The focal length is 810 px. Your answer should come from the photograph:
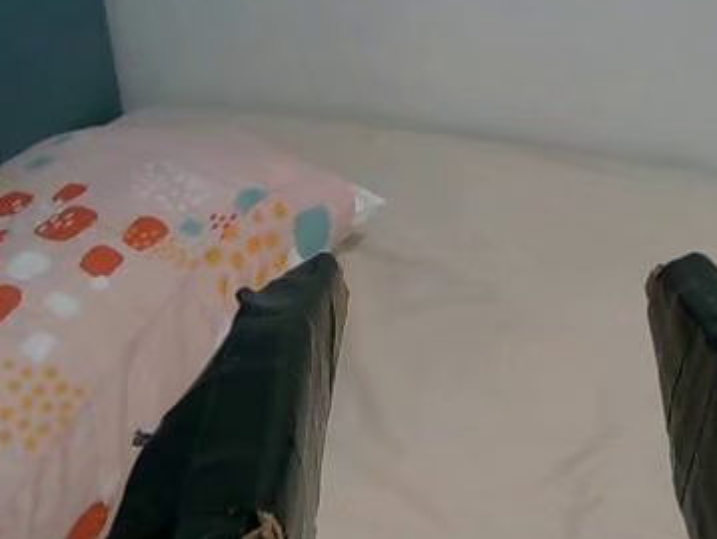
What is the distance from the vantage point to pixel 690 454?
0.090 metres

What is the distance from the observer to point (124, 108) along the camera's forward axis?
1.164 metres

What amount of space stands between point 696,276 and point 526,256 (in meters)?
0.724

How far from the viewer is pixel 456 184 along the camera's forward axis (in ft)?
3.010

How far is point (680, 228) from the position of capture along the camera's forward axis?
0.838m

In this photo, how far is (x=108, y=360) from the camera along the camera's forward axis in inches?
21.62

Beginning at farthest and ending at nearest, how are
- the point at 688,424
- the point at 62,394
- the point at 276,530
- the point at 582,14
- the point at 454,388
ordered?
the point at 582,14
the point at 454,388
the point at 62,394
the point at 688,424
the point at 276,530

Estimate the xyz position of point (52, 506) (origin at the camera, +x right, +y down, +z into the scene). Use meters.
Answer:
(-0.178, 0.138, 0.506)

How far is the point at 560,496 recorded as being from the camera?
58.1 cm

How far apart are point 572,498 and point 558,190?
0.420m

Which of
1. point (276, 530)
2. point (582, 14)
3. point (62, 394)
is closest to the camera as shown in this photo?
point (276, 530)

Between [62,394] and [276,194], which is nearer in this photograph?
[62,394]

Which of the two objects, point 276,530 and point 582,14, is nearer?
point 276,530

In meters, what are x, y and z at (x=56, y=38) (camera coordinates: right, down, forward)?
(-0.368, -0.282, 0.996)

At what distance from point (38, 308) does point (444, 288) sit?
36.5cm

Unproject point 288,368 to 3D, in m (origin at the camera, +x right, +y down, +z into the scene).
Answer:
(-0.006, 0.009, 0.078)

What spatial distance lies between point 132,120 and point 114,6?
0.506 feet

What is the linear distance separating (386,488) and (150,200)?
0.285m

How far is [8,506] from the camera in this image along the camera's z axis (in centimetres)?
48.5

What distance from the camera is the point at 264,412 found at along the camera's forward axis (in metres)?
0.073

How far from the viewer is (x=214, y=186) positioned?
0.680 m
